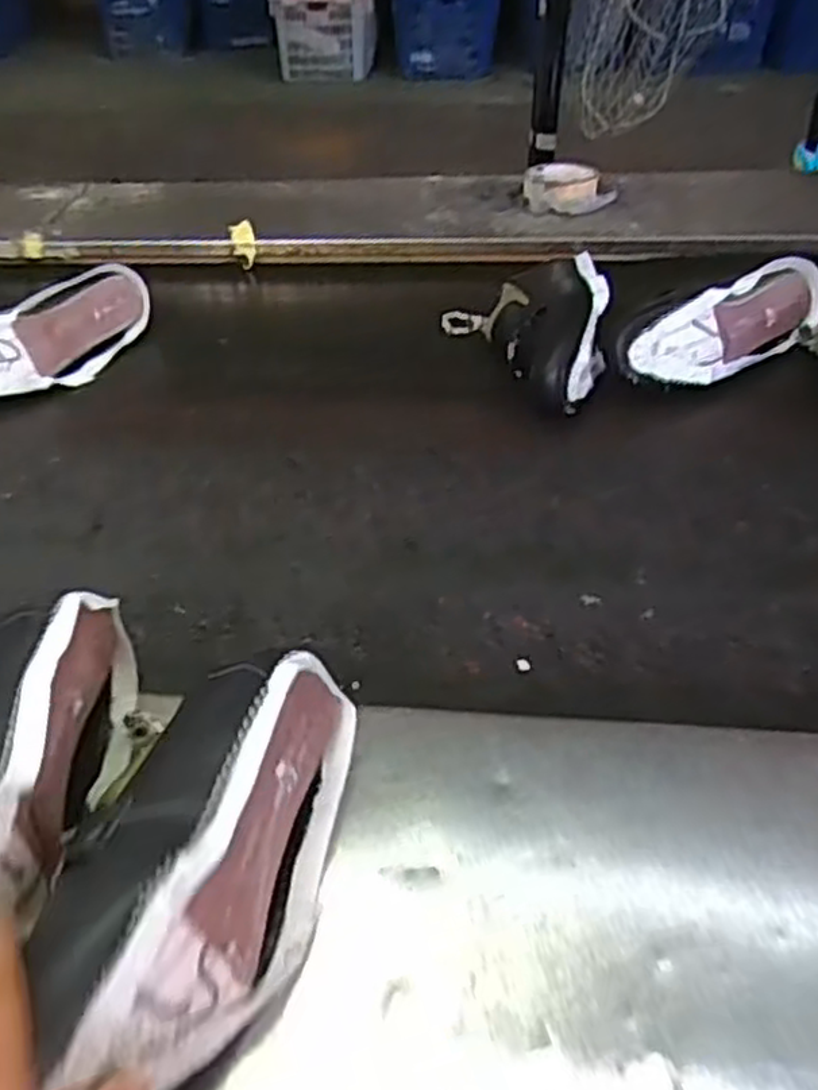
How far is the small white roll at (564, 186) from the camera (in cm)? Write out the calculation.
Endpoints: (522, 192), (618, 193)
True span ≈ 11.3 cm
Span in the image = sqrt((618 - 522)^2 + (193 - 192)^2) = 96 px
Focal length ≈ 920 px
Depth = focal length * true span / span in the image = 920 * 11.3 / 96 = 108.3 cm
